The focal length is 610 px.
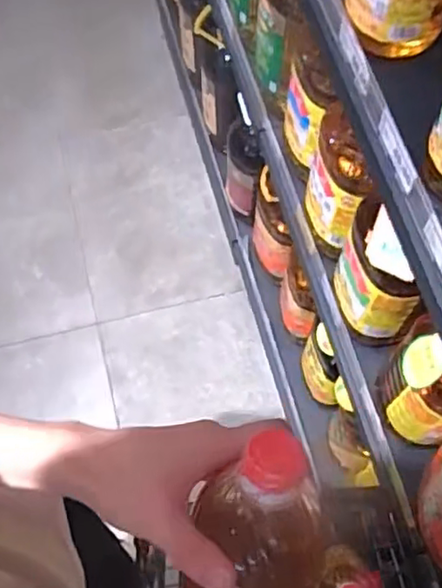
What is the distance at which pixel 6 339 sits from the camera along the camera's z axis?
157.1cm

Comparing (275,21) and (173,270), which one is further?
(173,270)

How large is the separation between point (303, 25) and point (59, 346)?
944 millimetres

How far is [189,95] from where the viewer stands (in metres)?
1.687

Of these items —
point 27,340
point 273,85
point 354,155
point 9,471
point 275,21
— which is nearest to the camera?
point 9,471

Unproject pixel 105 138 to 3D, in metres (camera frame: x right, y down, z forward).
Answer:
(-0.319, -0.423, 1.763)

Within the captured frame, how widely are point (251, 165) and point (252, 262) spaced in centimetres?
23.1

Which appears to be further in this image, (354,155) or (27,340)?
(27,340)

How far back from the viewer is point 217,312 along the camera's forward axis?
61.74 inches

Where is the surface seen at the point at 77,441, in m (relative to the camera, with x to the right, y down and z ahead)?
(-0.084, 0.087, 0.354)

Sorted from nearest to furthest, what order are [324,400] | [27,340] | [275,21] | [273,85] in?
[275,21] → [273,85] → [324,400] → [27,340]

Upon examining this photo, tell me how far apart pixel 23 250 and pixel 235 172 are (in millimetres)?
624

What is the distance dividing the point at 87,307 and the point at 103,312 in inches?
1.92

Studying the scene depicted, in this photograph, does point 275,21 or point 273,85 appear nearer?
point 275,21

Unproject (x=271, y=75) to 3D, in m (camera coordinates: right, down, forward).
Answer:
(0.088, -0.373, 1.106)

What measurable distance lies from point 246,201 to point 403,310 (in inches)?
25.19

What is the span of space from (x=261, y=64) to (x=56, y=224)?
0.792 meters

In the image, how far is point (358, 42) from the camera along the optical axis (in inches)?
27.96

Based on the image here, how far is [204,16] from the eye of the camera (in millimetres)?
1351

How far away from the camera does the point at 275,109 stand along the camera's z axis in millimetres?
1173

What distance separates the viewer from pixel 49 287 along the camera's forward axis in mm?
1590

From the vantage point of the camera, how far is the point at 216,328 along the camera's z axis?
1580mm

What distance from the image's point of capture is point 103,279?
1.572m
